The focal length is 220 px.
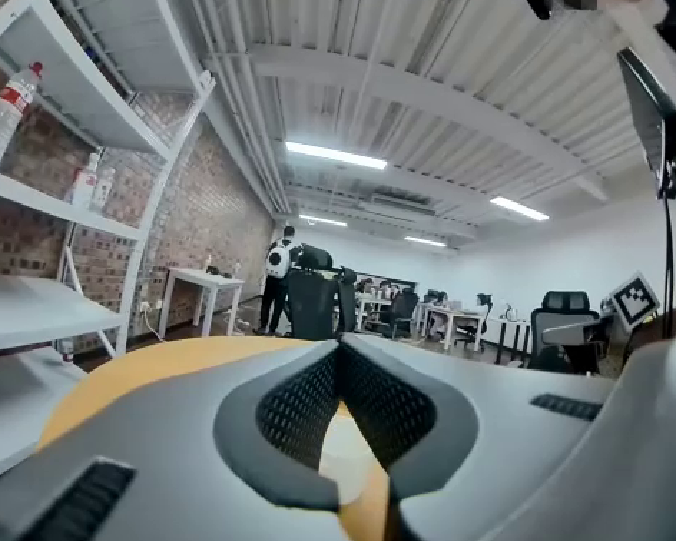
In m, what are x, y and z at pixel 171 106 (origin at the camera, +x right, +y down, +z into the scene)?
(-1.306, -1.210, 1.117)

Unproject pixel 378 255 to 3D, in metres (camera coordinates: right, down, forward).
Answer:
(0.874, -0.312, 4.576)

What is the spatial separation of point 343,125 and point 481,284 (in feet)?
13.641

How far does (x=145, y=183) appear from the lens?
1.211 m

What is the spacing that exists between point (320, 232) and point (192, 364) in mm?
4178

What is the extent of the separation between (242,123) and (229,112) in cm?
25.5

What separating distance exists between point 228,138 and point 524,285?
529.9 cm

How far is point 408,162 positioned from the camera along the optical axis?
2772 millimetres

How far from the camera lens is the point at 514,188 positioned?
2669mm

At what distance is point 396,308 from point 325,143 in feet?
8.599

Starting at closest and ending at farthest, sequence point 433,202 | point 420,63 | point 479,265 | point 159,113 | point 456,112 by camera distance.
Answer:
point 159,113 → point 420,63 → point 456,112 → point 433,202 → point 479,265

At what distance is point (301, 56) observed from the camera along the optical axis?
49.01 inches

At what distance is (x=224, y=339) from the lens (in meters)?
0.632

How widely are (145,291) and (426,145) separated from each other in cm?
339.5

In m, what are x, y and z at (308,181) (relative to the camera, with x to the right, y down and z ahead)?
(-0.577, -1.728, 3.923)

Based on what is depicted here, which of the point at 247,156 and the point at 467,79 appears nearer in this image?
the point at 467,79

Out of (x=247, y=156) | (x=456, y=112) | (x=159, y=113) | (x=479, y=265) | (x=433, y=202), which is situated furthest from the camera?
(x=479, y=265)

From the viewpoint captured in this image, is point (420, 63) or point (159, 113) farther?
point (420, 63)

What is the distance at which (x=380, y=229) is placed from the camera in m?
4.452

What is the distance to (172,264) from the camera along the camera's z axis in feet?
6.024

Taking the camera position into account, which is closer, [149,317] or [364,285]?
[149,317]

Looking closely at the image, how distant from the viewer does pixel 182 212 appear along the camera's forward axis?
5.829 ft

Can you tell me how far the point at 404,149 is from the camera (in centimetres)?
249.4
